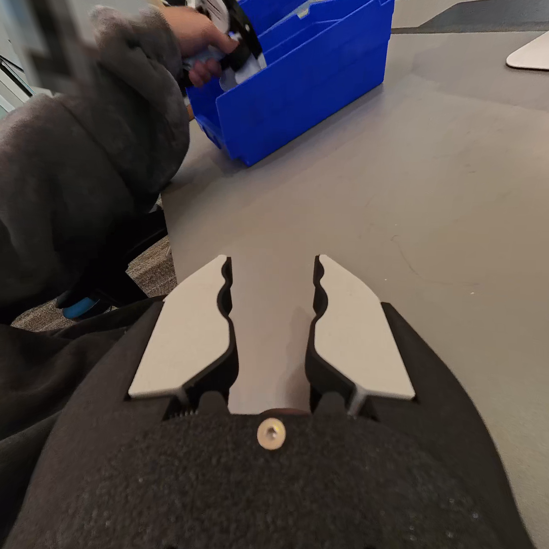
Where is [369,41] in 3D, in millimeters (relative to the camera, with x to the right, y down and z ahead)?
(133, -325, 321)

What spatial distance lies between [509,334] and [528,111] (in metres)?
0.254

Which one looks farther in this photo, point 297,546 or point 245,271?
point 245,271

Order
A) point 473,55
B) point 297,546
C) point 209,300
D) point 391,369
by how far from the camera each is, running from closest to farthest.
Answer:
point 297,546
point 391,369
point 209,300
point 473,55

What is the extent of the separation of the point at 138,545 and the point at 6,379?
0.932 ft

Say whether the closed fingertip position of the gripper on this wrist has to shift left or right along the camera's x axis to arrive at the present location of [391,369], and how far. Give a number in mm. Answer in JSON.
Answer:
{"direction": "right", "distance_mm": 35}

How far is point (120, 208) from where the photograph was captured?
370 mm

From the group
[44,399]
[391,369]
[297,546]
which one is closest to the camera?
[297,546]

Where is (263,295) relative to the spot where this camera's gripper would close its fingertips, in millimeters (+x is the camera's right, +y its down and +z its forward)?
(-10, 29, 78)

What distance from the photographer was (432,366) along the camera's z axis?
6.8 centimetres

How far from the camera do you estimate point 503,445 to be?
11.7 cm

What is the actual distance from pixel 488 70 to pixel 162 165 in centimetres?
48.6

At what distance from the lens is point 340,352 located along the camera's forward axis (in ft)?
0.234

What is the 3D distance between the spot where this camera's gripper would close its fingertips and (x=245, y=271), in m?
0.107

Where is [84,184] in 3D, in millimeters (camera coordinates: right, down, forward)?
(-270, -127, 327)

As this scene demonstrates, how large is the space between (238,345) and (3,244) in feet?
0.984

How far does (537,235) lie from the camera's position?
16.8 centimetres

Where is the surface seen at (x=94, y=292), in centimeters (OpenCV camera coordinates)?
(-32.3, 3.2, 41.3)

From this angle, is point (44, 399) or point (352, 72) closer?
point (44, 399)

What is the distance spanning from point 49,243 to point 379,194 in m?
0.402

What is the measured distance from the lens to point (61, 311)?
159.7 centimetres

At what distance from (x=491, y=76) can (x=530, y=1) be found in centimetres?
23.4

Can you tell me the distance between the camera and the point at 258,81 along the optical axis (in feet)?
0.953

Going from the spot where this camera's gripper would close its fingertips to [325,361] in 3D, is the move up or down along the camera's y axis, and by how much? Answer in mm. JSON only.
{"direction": "down", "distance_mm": 36}

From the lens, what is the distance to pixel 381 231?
21.6 cm

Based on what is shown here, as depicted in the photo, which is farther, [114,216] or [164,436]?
[114,216]

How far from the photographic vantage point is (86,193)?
329 mm
